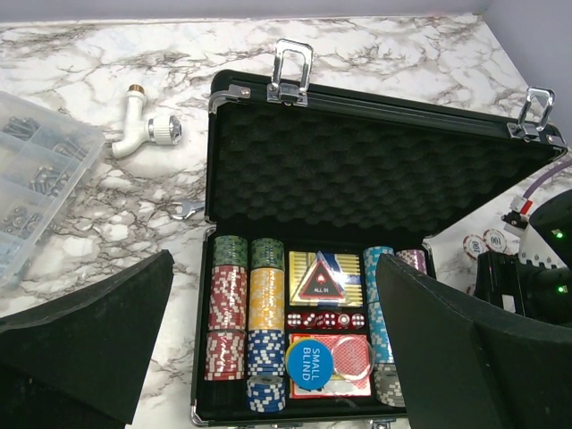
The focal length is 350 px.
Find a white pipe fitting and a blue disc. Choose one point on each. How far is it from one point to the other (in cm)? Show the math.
White pipe fitting: pixel (162, 130), depth ≈ 44.8 cm
Blue disc: pixel (310, 361), depth ≈ 37.1 cm
Difference across the image ≈ 32.4 cm
Depth difference = 44.8 − 37.1 = 7.7 cm
Distance = √(difference across the image² + depth difference²) = √(32.4² + 7.7²) = 33.3 cm
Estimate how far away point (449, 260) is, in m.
0.51
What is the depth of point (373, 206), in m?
0.40
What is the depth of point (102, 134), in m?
0.42
